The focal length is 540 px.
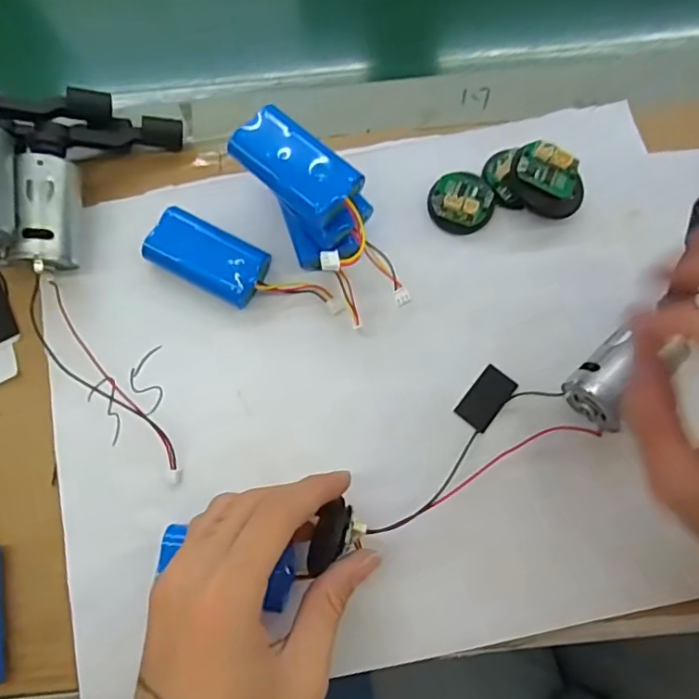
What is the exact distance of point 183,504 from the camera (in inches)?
11.53

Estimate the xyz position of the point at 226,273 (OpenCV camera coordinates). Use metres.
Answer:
(-0.069, -0.042, 0.301)

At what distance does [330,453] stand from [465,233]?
15.1cm

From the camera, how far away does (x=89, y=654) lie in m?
0.279

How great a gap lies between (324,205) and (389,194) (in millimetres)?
78

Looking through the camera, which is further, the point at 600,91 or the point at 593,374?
the point at 600,91

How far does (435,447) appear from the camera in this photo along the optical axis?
30.0 centimetres

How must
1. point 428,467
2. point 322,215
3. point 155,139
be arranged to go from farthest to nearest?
point 155,139 > point 428,467 > point 322,215

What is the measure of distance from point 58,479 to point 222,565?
0.461ft

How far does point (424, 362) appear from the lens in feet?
1.011

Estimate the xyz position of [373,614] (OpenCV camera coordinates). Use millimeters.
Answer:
(13, 142, 289)

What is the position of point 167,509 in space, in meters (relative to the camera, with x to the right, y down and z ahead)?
(-0.098, 0.086, 0.291)

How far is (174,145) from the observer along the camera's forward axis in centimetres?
33.9

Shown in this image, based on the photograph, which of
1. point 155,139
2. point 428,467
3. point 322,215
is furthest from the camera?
point 155,139

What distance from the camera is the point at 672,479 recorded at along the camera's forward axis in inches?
8.48

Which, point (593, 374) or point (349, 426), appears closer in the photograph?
point (593, 374)

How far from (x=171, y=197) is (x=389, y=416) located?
0.188 meters

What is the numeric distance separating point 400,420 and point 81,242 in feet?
0.701

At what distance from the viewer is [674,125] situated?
0.362 meters

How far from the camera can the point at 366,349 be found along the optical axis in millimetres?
310

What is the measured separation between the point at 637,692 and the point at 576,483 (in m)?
0.252

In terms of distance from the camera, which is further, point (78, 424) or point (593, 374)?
point (78, 424)

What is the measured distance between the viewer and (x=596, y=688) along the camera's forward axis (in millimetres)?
442
